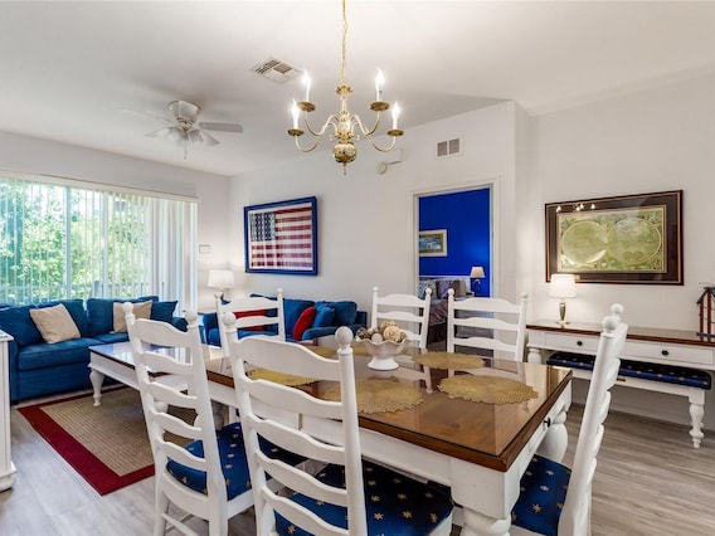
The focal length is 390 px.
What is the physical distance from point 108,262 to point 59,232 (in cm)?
62

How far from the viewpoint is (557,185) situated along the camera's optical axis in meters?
3.46

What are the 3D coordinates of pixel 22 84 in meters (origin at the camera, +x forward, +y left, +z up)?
(3.01, 2.62, 1.43)

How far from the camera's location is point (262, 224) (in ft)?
18.1

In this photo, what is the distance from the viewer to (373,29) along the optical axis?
7.57 ft

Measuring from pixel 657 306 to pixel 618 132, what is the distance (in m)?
1.42

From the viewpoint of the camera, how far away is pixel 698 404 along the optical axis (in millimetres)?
2560

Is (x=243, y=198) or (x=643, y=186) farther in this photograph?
(x=243, y=198)

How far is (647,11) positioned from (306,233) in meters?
3.71

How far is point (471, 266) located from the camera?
5954 millimetres

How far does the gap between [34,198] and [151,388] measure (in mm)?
4214

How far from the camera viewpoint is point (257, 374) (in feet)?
5.44

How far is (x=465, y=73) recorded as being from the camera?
285cm

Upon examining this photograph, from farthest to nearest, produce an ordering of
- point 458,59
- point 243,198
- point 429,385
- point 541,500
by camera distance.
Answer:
point 243,198 > point 458,59 > point 429,385 > point 541,500

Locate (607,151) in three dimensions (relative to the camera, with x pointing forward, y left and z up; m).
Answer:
(3.20, -2.05, 0.96)

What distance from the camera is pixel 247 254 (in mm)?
5828

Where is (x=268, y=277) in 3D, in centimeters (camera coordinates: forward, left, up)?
(550, 127, -14)

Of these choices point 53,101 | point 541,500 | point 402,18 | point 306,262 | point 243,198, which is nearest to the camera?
point 541,500

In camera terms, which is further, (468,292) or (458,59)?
(468,292)

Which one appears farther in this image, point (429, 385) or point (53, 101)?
point (53, 101)

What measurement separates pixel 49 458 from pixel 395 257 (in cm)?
317

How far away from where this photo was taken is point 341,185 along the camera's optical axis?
4573mm

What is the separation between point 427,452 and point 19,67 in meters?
3.63
